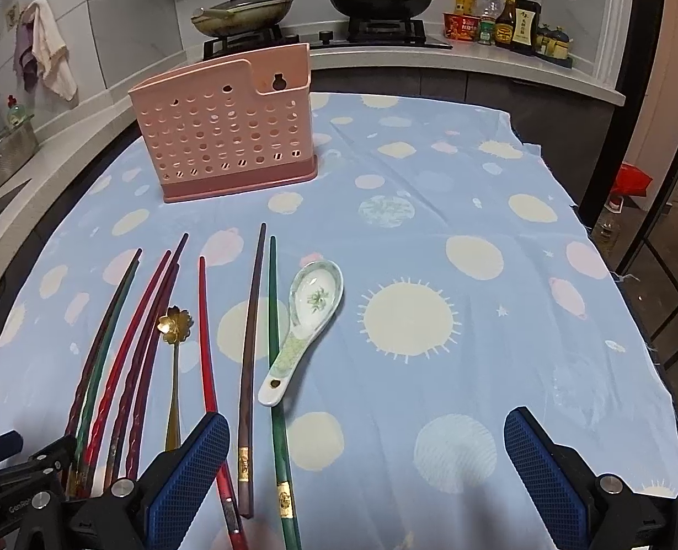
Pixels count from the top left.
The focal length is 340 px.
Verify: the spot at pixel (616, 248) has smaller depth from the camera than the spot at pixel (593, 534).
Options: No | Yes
No
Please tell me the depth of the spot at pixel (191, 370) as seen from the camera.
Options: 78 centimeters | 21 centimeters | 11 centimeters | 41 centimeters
21 centimeters
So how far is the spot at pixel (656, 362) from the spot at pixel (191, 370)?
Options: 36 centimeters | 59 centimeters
36 centimeters
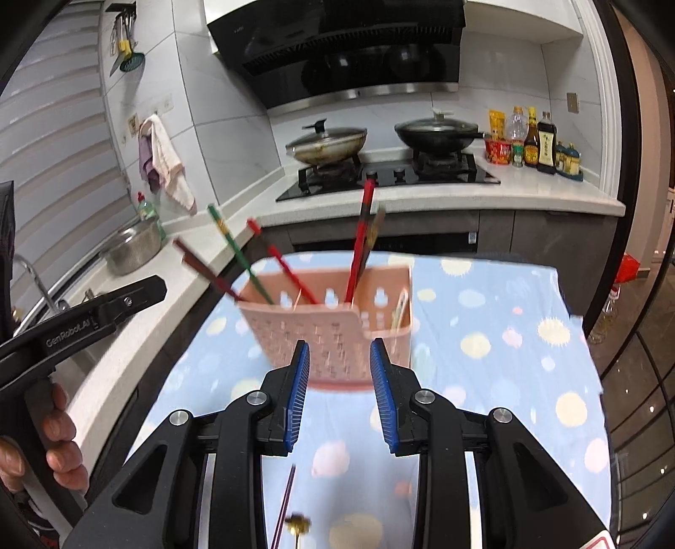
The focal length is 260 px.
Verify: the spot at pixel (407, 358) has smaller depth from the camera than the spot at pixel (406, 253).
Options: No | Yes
Yes
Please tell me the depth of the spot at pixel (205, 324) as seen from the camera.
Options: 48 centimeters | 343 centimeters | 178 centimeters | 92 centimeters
48 centimeters
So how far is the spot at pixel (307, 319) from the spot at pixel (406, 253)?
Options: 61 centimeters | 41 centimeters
61 centimeters
